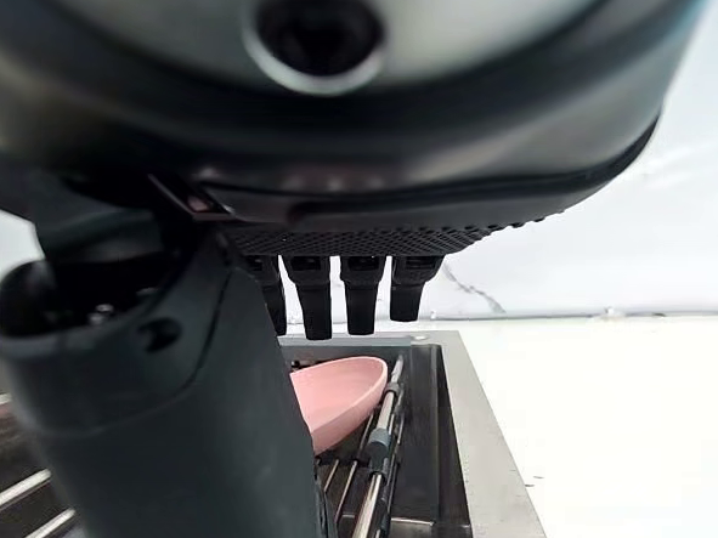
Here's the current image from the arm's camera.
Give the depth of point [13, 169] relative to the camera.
Looking through the camera, point [13, 169] is about 0.054 m away.
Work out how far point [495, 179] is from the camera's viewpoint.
Point [495, 179] is at a depth of 0.066 m.
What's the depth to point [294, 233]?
From the lens, point [294, 233] is about 0.082 m away.
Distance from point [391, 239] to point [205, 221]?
The estimated distance from point [391, 239] to point [205, 221] is 0.041 m.
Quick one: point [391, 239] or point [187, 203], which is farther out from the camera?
Given point [187, 203] and point [391, 239], the farther one from the lens is point [391, 239].
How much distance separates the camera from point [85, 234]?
Along the camera's viewing axis, point [85, 234] is 0.054 m out.
